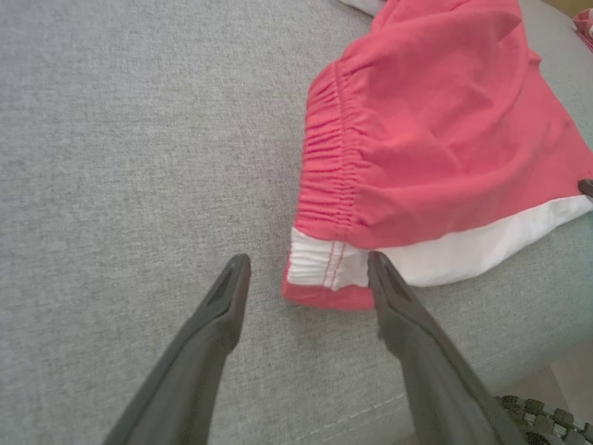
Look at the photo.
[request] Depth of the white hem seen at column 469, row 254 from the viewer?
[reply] 155 mm
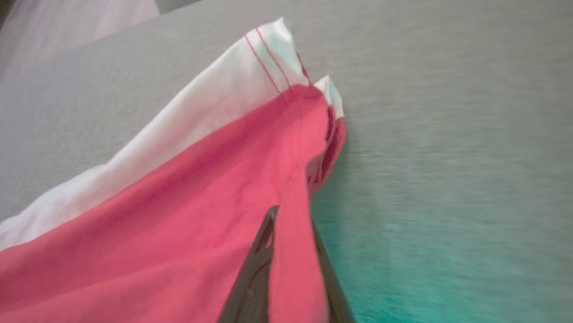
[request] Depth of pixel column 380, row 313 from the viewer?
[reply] 85 mm
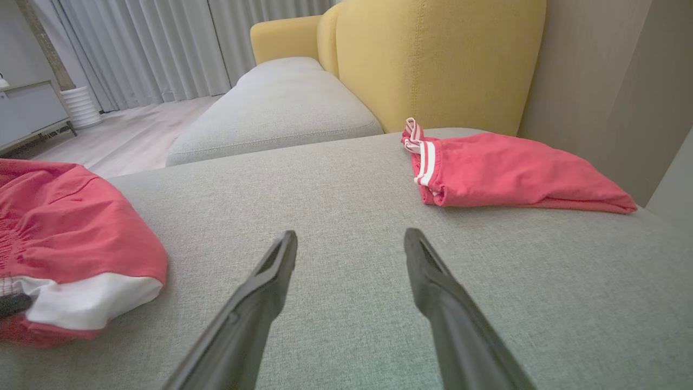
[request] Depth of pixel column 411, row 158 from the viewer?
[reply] 356 mm
